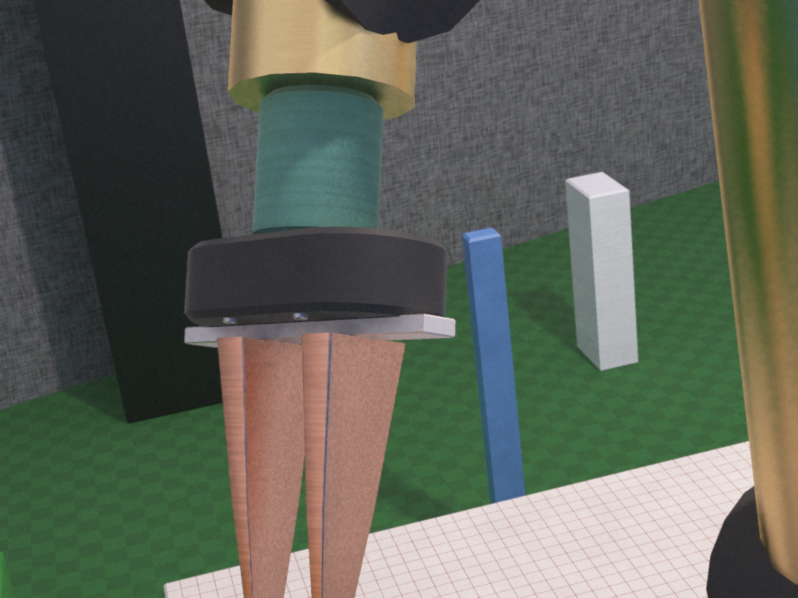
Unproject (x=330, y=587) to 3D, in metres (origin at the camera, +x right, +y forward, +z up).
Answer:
(-0.022, 0.441, -0.094)

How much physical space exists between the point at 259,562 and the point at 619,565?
0.50 metres

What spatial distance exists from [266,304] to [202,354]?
7.792 feet

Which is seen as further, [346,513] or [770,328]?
[770,328]

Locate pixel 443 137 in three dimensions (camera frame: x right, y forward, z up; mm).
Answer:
(108, 3275, 391)

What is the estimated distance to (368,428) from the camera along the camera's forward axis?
0.45 metres

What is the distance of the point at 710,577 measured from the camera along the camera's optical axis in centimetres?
69.5

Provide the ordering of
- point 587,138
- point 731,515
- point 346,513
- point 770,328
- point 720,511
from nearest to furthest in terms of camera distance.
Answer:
point 346,513, point 770,328, point 731,515, point 720,511, point 587,138

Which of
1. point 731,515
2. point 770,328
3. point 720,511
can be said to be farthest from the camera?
point 720,511

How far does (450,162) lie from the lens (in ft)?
10.84

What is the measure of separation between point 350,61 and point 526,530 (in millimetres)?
584

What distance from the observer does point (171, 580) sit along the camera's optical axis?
2257 millimetres

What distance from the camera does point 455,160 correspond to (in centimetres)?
331.0

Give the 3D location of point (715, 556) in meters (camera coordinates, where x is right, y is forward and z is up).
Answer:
(0.162, 0.691, -0.131)

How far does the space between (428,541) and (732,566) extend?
0.32 meters

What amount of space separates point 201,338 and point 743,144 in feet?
0.77

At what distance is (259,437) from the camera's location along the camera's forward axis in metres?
0.47

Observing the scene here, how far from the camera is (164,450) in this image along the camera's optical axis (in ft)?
8.79

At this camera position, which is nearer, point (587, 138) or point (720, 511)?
point (720, 511)

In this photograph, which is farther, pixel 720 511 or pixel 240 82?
pixel 720 511

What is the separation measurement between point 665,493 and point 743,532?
1.006 feet

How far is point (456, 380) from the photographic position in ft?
9.22

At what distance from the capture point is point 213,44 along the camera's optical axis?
9.592 ft
